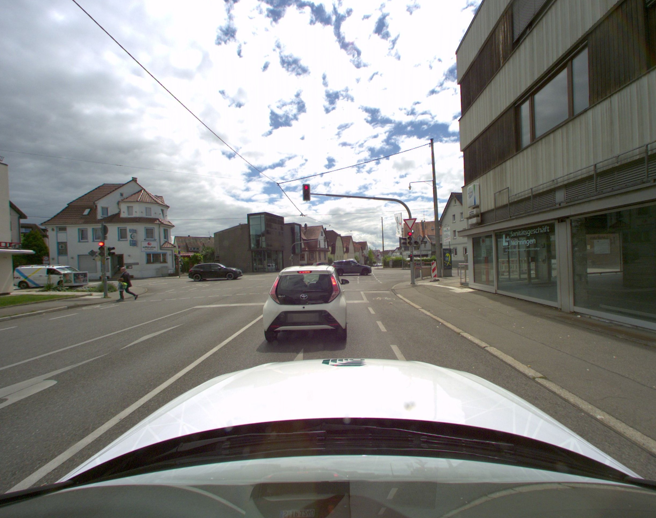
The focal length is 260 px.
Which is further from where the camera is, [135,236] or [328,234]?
[328,234]

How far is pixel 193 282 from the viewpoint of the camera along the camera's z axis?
2532 cm

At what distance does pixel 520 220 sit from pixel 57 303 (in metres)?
19.3

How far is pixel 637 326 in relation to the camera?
4.64 m

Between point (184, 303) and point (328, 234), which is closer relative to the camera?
point (184, 303)

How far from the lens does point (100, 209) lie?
36094mm

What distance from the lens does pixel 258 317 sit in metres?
7.51

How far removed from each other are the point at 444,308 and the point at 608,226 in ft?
42.1

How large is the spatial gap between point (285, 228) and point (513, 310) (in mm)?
45147

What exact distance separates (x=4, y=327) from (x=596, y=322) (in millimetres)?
15676

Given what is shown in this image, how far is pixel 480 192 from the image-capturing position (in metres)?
9.84

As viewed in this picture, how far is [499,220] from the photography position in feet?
29.1

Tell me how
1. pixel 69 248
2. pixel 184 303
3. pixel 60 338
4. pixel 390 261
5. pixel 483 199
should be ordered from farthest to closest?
pixel 390 261
pixel 69 248
pixel 184 303
pixel 483 199
pixel 60 338

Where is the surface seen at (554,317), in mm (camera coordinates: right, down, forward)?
(5218, 1322, 5756)

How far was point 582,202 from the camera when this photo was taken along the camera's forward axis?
5.32m

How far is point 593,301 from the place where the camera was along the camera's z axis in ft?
21.0

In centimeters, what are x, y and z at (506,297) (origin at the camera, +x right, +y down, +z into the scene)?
(602, 128, 849)

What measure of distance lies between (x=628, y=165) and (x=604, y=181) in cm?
50

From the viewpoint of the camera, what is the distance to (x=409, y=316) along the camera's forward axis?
707cm

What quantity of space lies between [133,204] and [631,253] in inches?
1822

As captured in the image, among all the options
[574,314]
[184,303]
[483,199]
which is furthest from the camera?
[184,303]

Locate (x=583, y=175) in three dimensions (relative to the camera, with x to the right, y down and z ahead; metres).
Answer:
(5.63, -1.81, 5.49)

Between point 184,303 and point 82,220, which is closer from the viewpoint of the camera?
point 184,303
